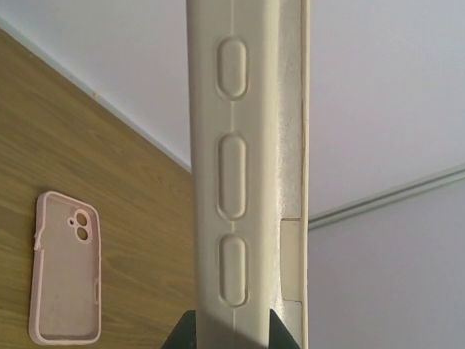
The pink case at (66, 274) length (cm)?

about 15.3 centimeters

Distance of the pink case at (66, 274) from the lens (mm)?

about 394 millimeters

